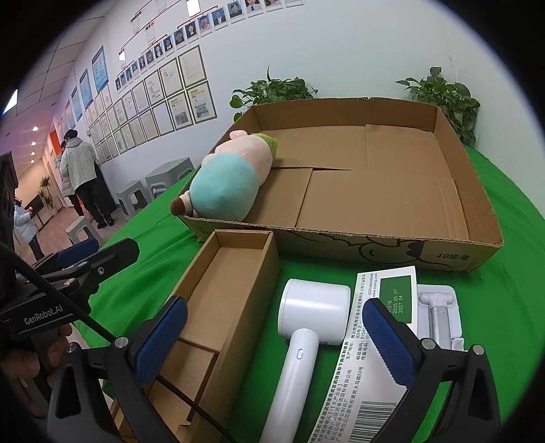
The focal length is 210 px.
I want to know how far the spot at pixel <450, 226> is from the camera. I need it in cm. 21.8 centimetres.
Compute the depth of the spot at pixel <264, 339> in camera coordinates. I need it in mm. 191 millimetres.
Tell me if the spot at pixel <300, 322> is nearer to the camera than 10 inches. Yep.
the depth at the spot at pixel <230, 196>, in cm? 27.3 centimetres.
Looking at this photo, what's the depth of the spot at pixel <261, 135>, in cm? 33.9 centimetres.
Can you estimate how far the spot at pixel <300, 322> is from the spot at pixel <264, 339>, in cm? 5.9 centimetres.
